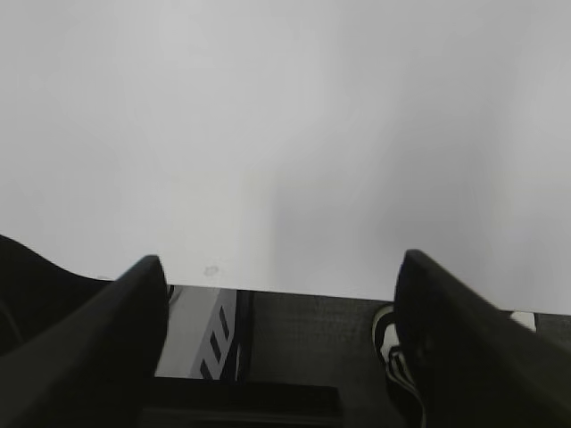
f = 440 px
<question>How far into the scene is the spot at pixel <74, 231>, counting from the camera?</question>
<answer>The camera is separated from the spot at pixel <74, 231> by 22.9 centimeters.</answer>
<question>How far does the camera sit from the spot at pixel <509, 303>?</question>
<answer>The spot at pixel <509, 303> sits 24.1 centimeters from the camera.</answer>
<question>Give me the direct distance from the spot at pixel <551, 136> to the spot at pixel <509, 303>.</question>
<answer>The spot at pixel <551, 136> and the spot at pixel <509, 303> sit about 9.2 centimeters from each other.</answer>
<question>So how far away from us is the spot at pixel <498, 38> in this picture?</question>
<answer>Measured from the camera, the spot at pixel <498, 38> is 19.5 centimeters away.</answer>
<question>Give the depth of the spot at pixel <177, 267> relative to the camera.</question>
<answer>The spot at pixel <177, 267> is at a depth of 23.5 centimeters.</answer>
<question>Quick check: how far is the spot at pixel <259, 215> from the spot at pixel <74, 231>?</question>
<answer>The segment joining the spot at pixel <259, 215> and the spot at pixel <74, 231> has a length of 9.7 centimeters.</answer>
<question>Need depth of the spot at pixel <551, 136> from the camera.</question>
<answer>Along the camera's viewing axis, the spot at pixel <551, 136> is 21.0 centimeters out.</answer>
